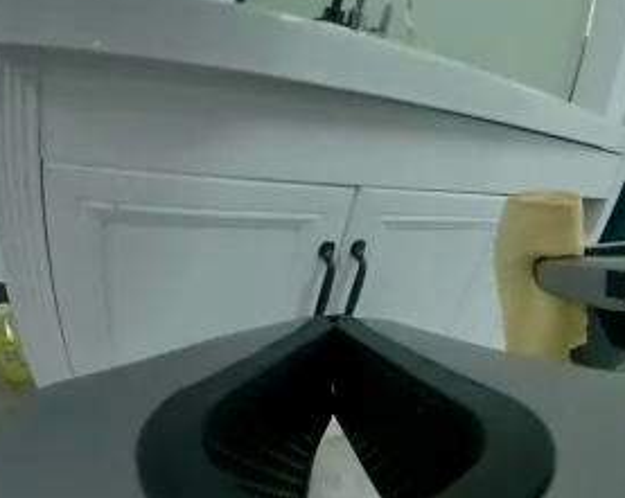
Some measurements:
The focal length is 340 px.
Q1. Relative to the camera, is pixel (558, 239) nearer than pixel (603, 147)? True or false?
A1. true

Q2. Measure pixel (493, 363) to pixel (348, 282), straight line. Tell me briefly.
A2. The straight-line distance between pixel (493, 363) and pixel (348, 282) is 322mm.

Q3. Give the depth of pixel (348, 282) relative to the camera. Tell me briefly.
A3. In this image, the depth of pixel (348, 282) is roughly 407mm.

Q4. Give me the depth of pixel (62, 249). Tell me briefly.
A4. The camera is separated from pixel (62, 249) by 276mm.

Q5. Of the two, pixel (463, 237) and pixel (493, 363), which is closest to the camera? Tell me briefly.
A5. Between pixel (493, 363) and pixel (463, 237), the nearer to the camera turns out to be pixel (493, 363).

